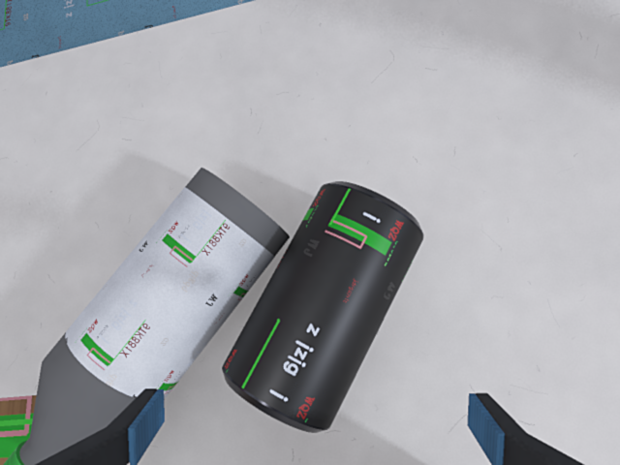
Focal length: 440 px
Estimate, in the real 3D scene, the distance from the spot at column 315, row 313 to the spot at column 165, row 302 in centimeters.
7.9 cm
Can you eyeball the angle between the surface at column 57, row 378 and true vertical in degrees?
81 deg
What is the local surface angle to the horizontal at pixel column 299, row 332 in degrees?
4 deg
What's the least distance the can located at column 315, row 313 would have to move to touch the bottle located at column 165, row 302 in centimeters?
0.5 cm
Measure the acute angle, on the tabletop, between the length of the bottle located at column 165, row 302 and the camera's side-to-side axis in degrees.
52 deg
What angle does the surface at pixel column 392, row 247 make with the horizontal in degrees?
43 deg
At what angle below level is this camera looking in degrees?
72 deg
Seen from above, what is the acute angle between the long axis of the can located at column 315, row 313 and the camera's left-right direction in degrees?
61 deg
